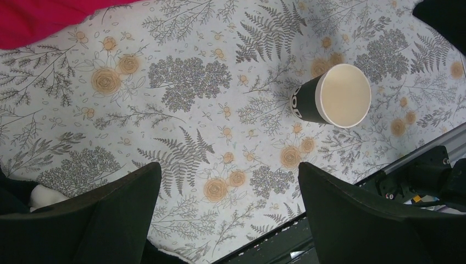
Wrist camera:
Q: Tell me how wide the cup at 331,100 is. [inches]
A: ~4.1 in.
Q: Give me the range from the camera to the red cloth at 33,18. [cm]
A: ~29.1 cm.
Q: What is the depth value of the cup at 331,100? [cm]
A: ~36.2 cm.
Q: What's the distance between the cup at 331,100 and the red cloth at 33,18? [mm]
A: ~416 mm.
